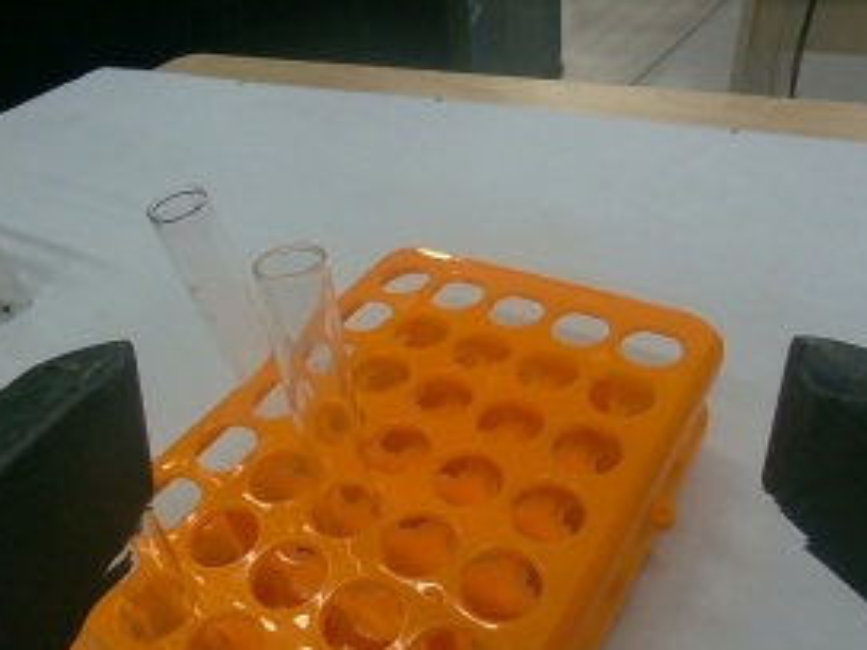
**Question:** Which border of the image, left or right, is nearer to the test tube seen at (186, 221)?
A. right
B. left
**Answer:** B. left

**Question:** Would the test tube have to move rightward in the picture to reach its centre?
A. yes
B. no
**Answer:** A. yes

